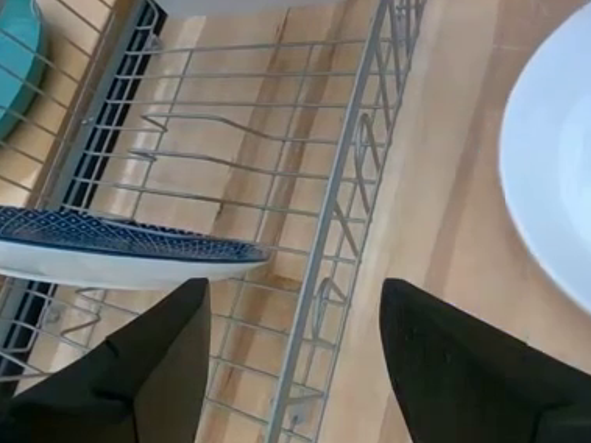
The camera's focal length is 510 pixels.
> What's the camera depth reading for the surface at column 431, row 425?
(a) 4.8 inches
(b) 3.4 inches
b
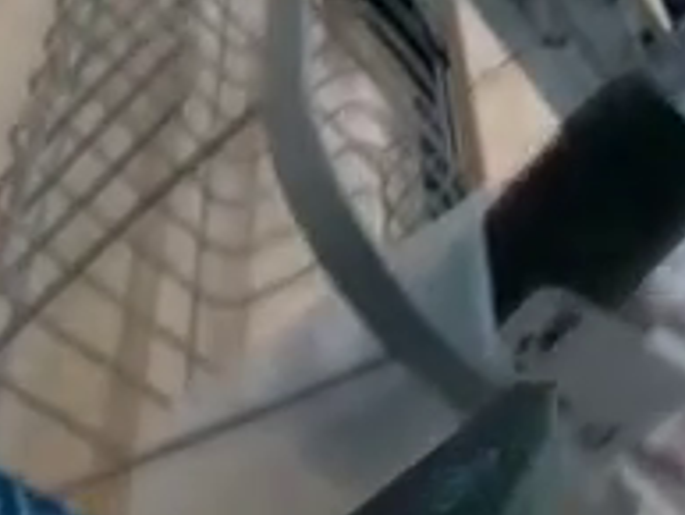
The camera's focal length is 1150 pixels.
> What's the camera depth reading for the surface at column 55, row 115?
(a) 16.6 inches
(b) 6.3 inches
(c) 10.2 inches
a
